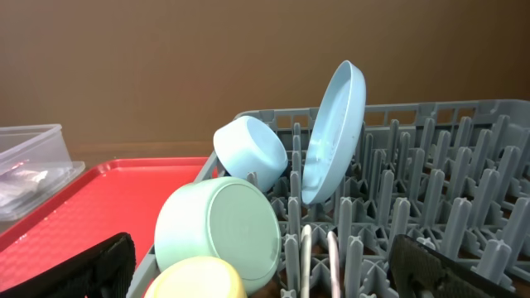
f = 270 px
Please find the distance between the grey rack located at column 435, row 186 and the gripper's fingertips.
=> Distance is 28.2 cm.
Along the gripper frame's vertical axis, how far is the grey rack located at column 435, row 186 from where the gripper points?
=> You'd move 9.2 cm down.
